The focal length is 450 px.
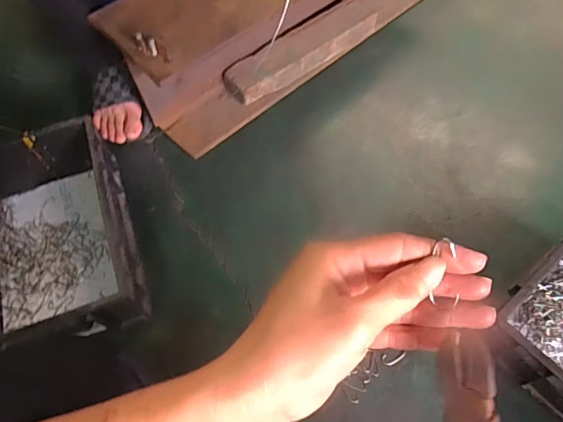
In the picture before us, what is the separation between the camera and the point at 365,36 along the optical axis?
100.1 cm

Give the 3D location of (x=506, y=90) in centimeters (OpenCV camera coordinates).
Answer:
(46.7, -24.8, 92.7)

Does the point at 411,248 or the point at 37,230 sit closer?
the point at 411,248

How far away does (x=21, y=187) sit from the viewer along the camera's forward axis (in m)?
0.84

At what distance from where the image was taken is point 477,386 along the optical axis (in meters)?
0.20

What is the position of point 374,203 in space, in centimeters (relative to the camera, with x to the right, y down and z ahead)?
(16.3, -1.3, 78.6)

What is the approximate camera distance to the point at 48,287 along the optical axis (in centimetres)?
74.3

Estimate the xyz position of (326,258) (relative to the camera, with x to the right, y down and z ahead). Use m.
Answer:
(0.022, 0.023, 0.218)

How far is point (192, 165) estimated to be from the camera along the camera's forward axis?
0.86 m

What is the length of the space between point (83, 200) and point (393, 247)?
72.7 cm

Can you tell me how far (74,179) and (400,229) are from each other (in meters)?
0.59

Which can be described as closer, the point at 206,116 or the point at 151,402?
the point at 151,402

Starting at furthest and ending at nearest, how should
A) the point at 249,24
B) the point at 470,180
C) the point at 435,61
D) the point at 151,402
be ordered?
the point at 435,61, the point at 470,180, the point at 249,24, the point at 151,402

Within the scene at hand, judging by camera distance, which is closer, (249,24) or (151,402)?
(151,402)

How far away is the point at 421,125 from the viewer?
2.889 ft

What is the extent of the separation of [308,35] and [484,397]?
2.672 feet

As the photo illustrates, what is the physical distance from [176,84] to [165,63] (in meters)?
0.14

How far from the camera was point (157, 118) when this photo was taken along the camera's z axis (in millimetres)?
868

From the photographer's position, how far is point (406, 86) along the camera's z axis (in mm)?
974

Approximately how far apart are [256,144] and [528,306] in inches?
21.35

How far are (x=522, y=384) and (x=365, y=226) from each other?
0.33 m

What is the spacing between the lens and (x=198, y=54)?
2.371 ft

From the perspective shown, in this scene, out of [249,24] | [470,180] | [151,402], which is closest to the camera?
[151,402]
